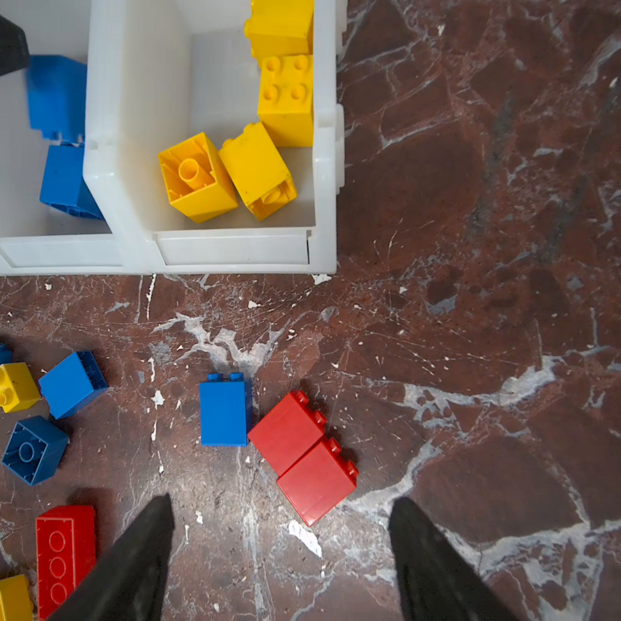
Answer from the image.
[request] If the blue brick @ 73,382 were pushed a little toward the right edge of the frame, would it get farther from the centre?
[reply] No.
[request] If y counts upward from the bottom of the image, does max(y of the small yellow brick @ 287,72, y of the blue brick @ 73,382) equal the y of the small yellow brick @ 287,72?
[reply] Yes.
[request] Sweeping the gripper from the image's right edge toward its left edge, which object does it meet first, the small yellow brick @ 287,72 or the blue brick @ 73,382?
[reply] The small yellow brick.
